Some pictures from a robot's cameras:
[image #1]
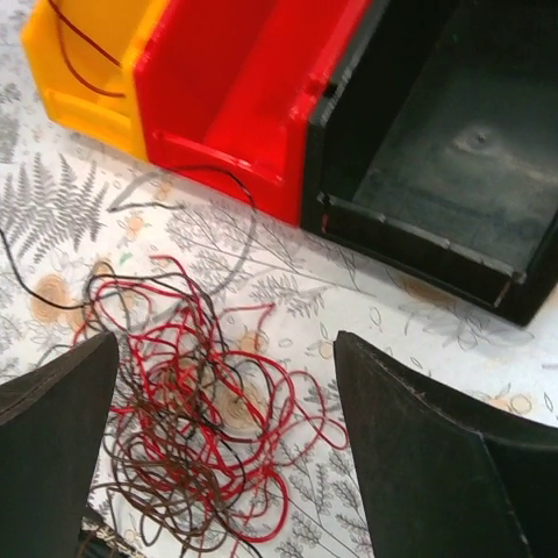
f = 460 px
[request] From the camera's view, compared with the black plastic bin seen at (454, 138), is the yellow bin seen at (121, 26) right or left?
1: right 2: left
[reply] 2
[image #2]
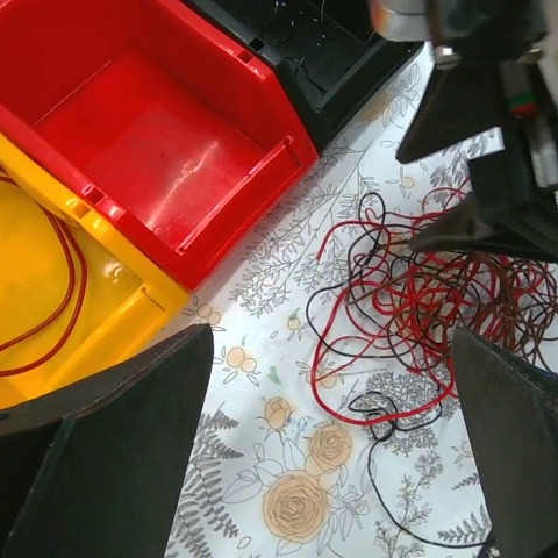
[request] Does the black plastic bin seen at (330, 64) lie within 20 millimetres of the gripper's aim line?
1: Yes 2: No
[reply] 2
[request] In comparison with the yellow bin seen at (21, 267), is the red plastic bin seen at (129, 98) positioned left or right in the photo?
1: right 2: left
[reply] 1
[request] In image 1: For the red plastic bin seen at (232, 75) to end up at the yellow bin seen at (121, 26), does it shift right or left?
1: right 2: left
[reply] 2
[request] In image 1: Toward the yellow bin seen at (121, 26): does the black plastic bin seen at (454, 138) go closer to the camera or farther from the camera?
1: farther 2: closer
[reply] 1
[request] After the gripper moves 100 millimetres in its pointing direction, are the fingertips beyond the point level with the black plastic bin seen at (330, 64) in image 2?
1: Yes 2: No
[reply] 2
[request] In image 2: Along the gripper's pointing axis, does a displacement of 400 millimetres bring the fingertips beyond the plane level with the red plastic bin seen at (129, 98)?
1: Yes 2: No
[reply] 1
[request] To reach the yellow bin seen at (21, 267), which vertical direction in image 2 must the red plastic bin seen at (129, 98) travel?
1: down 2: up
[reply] 1
